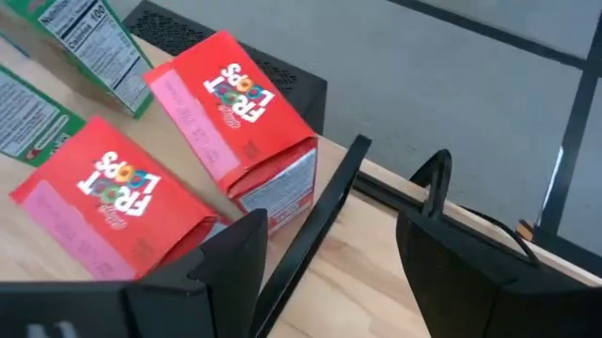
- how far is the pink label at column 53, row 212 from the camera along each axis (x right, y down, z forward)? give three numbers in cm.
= -8.6, 1.4, 10.3
